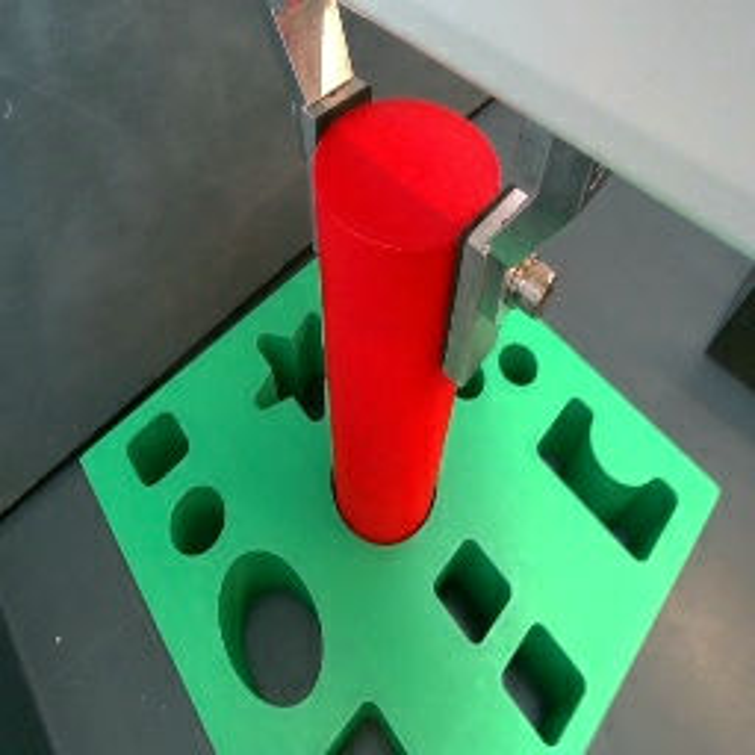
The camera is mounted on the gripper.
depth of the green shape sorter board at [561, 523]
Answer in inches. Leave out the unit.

8.6

